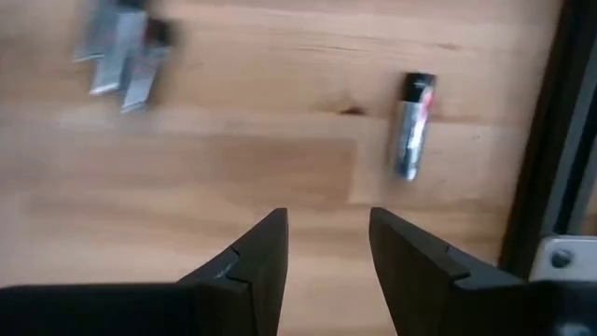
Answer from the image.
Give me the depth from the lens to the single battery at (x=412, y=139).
about 14.8 centimetres
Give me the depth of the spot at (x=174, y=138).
about 15.3 centimetres
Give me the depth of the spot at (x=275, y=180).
about 15.9 centimetres
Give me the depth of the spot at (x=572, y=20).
about 13.7 centimetres
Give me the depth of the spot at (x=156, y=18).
about 13.9 centimetres
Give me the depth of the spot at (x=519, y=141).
about 15.5 centimetres
